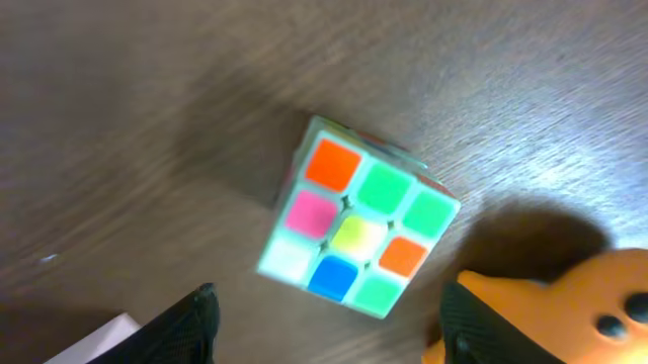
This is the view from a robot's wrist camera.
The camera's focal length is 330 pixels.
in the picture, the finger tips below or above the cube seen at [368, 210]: below
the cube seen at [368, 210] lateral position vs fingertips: 1.6 cm right
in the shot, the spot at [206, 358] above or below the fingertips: below
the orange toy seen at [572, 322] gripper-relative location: 11.8 cm right, 5.3 cm down, 4.1 cm forward
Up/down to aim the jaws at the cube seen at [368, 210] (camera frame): up
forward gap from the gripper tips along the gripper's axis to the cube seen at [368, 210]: 2.9 cm
